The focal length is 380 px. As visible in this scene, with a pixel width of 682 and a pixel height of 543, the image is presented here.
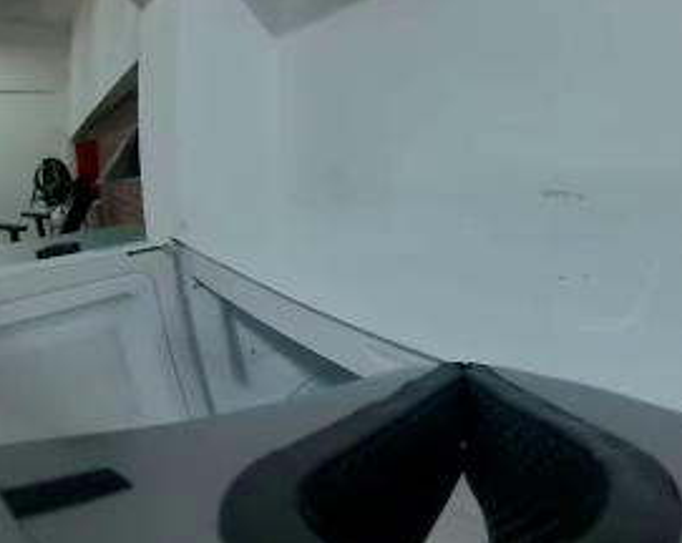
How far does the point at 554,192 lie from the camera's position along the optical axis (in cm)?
34.5

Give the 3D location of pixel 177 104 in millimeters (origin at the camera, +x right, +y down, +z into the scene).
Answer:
(-301, -273, 643)

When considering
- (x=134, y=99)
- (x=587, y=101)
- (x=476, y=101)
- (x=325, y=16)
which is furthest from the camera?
(x=134, y=99)

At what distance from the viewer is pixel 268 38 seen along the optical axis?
0.689m

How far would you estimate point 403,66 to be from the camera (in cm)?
45.9

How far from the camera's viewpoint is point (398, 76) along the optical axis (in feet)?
1.541

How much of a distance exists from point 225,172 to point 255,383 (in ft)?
1.345

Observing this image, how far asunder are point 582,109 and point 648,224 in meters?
0.135

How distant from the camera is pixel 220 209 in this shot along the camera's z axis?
0.731 meters

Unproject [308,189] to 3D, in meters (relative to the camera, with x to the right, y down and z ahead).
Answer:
(-0.062, -0.143, 0.694)

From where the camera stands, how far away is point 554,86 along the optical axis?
31.1 centimetres

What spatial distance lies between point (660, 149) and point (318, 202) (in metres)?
0.540

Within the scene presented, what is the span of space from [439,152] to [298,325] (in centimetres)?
31.2

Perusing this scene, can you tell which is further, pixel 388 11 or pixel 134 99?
pixel 134 99

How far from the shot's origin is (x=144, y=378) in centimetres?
40.2

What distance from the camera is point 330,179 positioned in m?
0.635

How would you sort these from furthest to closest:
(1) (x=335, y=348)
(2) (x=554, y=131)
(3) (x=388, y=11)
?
(3) (x=388, y=11) → (2) (x=554, y=131) → (1) (x=335, y=348)

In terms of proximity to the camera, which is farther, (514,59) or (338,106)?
(338,106)

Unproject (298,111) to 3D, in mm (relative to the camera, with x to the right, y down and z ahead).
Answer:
(-89, -282, 670)

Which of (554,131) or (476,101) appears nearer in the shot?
(554,131)

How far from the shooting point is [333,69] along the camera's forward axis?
57.1 centimetres

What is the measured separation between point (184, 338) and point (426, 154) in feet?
1.144

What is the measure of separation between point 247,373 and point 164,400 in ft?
0.312
